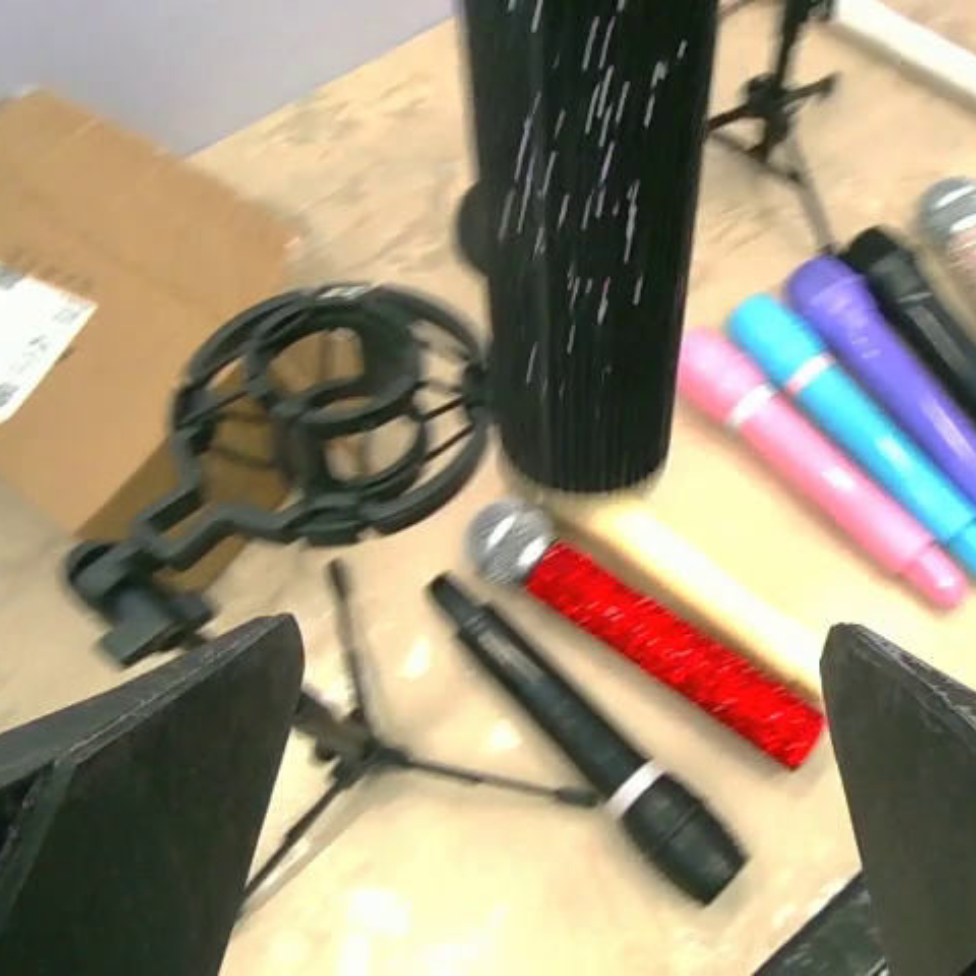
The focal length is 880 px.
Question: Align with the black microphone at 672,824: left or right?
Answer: right

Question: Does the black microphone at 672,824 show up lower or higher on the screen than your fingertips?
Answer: lower

